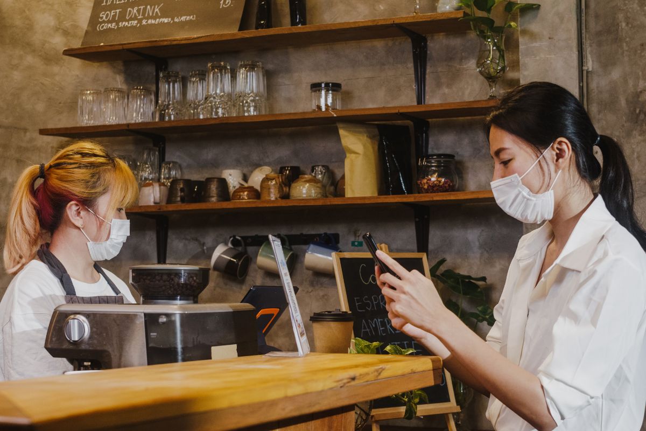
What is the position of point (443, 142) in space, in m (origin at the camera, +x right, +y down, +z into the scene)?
(0.60, -0.37, 3.44)

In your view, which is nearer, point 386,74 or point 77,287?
point 77,287

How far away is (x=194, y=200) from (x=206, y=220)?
247 millimetres

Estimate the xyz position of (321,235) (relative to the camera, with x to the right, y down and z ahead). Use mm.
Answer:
(-7, 105, 3549)

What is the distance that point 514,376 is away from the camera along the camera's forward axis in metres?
1.40

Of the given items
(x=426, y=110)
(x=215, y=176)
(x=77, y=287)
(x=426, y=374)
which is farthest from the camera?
(x=215, y=176)

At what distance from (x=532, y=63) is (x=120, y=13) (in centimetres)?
227

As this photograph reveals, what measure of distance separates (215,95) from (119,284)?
1.40 meters

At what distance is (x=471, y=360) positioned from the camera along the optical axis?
1438 mm

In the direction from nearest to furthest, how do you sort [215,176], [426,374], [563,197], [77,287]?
[426,374], [563,197], [77,287], [215,176]

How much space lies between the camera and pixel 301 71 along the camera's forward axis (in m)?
3.69

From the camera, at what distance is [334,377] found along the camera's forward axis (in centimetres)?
102

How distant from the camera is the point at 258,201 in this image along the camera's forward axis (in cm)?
335

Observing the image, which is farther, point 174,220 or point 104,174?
point 174,220

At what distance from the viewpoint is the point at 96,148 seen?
2.25 meters

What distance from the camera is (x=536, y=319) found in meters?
1.65

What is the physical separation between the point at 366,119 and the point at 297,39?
1.91ft

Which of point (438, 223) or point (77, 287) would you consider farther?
point (438, 223)

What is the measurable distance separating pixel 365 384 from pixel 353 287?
1943 mm

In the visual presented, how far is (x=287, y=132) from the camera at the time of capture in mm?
3699

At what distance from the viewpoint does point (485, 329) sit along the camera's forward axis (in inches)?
129

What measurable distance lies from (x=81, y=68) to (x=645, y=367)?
3564 millimetres

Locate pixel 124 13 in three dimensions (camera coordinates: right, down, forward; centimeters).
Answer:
(-111, -113, 383)
